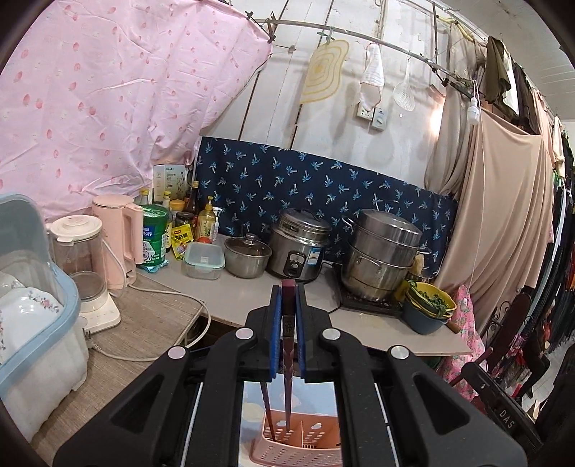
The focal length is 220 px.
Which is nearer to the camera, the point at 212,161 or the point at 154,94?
the point at 154,94

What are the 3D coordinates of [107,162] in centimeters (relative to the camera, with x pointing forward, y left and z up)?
(46.8, 53.8, 20.8)

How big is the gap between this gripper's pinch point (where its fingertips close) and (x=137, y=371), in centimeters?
40.4

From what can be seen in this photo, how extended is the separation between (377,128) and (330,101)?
11.78 inches

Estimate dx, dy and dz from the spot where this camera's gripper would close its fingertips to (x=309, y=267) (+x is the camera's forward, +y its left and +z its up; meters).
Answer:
(0.746, -0.087, -0.102)

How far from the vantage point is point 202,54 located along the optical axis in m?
0.645

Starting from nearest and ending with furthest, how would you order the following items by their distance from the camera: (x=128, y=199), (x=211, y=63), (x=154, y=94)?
(x=128, y=199)
(x=154, y=94)
(x=211, y=63)

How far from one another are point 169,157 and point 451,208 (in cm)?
148.9

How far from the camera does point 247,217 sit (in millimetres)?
1165

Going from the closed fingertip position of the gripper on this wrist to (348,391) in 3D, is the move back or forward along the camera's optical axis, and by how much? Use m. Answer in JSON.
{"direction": "back", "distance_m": 0.085}

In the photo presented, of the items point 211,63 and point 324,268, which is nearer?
point 211,63

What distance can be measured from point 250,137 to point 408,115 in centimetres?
93.2

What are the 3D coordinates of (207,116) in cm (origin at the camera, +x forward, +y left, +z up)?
(91.0, 39.2, 56.3)

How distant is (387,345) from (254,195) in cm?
90.5

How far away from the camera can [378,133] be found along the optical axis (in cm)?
107.0

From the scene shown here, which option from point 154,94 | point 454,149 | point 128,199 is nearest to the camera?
point 128,199

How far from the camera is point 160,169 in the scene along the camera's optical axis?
83.0 cm

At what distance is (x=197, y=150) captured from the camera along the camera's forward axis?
1.038 m

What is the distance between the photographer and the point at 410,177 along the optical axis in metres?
1.123

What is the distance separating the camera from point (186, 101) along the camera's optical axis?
28.78 inches

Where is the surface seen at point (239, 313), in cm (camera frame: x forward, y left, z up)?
(62.4, 14.8, -24.2)

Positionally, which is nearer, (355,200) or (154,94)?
(154,94)

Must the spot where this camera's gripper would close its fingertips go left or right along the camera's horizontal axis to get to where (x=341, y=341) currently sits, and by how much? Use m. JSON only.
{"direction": "right", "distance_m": 0.019}

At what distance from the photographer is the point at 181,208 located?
93.1 cm

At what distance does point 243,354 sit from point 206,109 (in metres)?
1.047

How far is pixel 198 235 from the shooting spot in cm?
92.7

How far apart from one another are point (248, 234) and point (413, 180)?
38.68 inches
